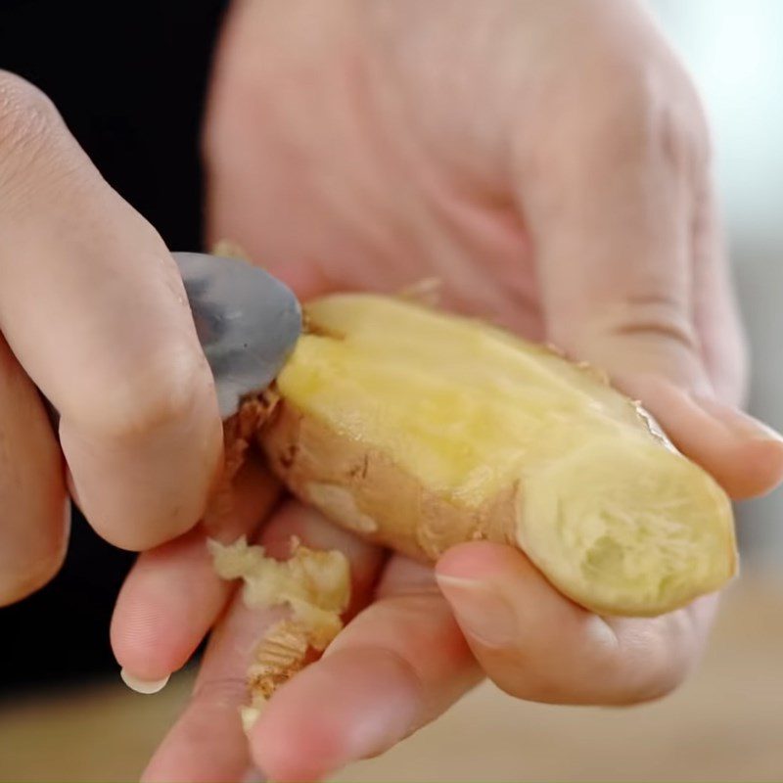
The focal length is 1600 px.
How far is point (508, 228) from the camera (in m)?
0.29
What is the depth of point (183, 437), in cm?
19.4
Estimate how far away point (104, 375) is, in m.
0.18
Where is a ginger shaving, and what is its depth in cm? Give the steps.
Position in the image: (293, 591)
Edges: (246, 730), (295, 538)
Span in pixels = √((295 - 246)² + (730 - 538)²) = 198 px
True span ≈ 2.7 cm
Distance = focal length · true span / span in pixels = 1600 · 2.7 / 198 = 21.8 cm
